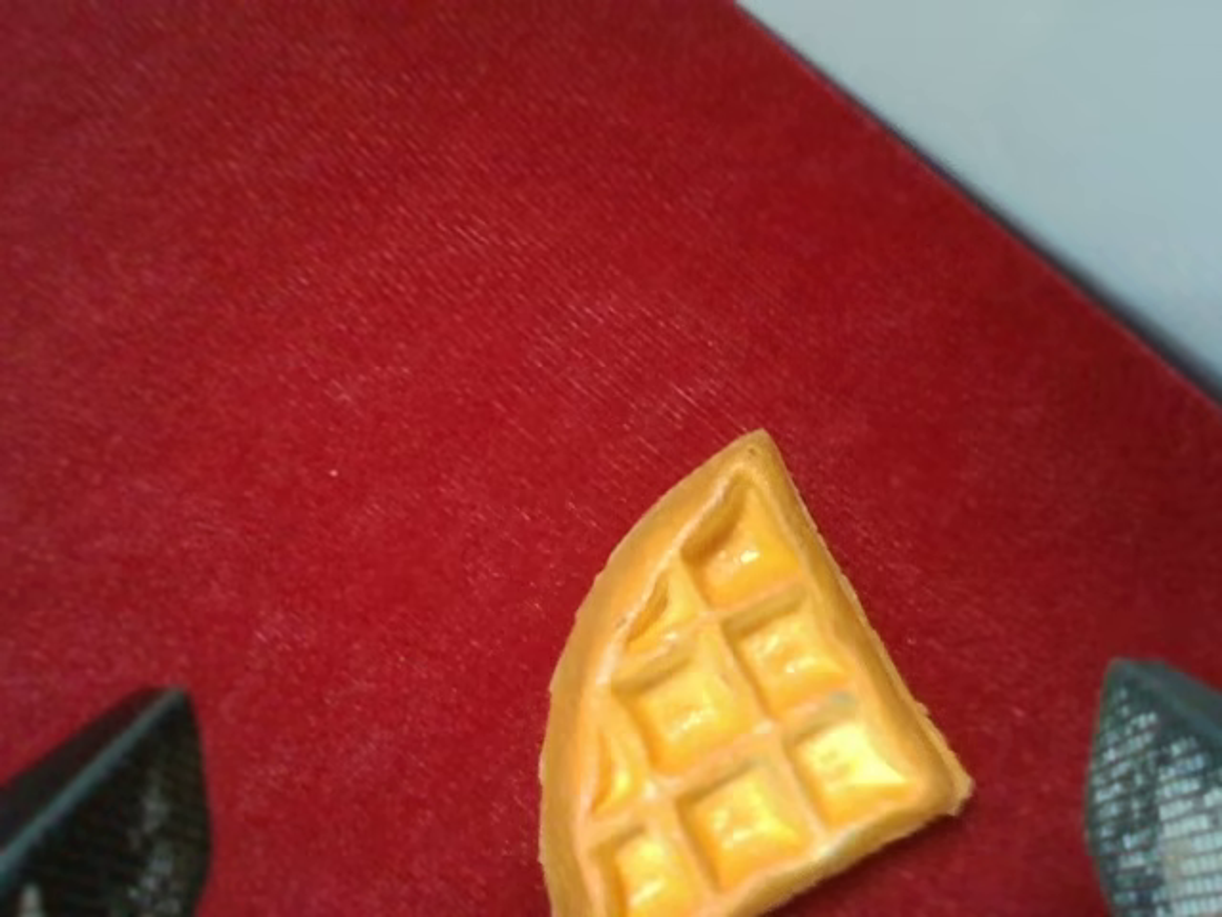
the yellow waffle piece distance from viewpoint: 213 mm.
